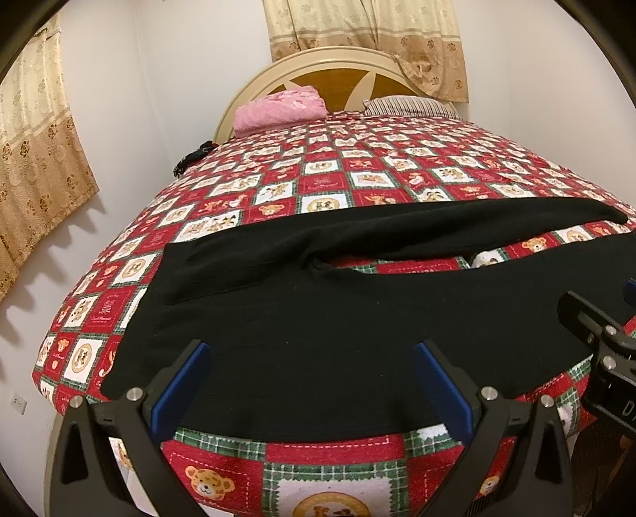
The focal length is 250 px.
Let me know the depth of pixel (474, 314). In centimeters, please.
17.3 centimeters
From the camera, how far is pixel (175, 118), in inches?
57.8 inches
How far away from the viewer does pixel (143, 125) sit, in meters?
1.293 meters
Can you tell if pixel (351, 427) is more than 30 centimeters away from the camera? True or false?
False
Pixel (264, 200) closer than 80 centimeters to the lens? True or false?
True
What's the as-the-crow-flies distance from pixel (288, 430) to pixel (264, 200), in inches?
14.7 inches
